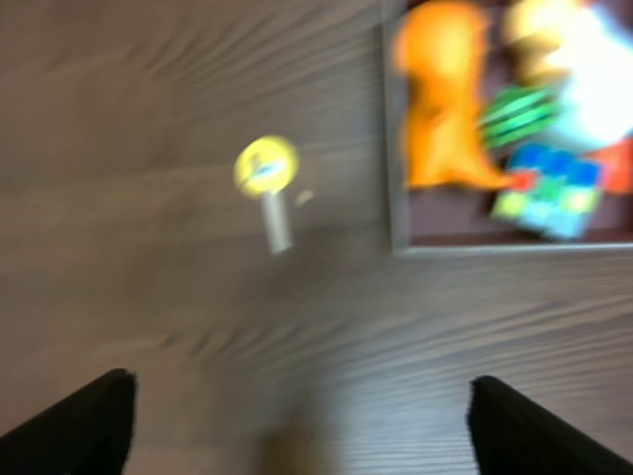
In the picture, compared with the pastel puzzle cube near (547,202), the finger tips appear lower.
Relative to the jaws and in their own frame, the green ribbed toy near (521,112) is 15.4 centimeters right, 1.9 centimeters up and 24.2 centimeters forward.
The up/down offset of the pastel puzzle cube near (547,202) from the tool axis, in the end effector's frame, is 3.8 centimeters down.
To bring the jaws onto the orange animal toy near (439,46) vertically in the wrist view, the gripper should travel 6.1 centimeters up.
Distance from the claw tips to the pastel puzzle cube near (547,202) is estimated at 27.6 centimeters.
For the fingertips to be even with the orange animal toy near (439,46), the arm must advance 26.1 centimeters.
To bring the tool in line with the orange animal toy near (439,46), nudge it right.
